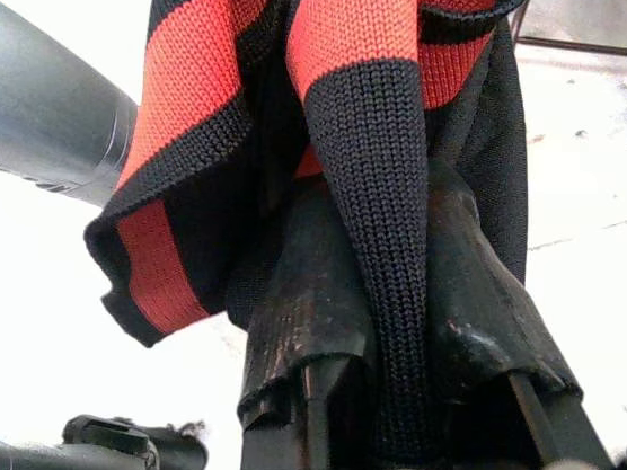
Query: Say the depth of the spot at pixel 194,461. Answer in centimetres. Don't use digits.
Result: Sixty-five centimetres
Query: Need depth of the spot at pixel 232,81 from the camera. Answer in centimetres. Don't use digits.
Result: Seven centimetres
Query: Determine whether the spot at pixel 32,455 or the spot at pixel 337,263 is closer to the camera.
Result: The spot at pixel 337,263
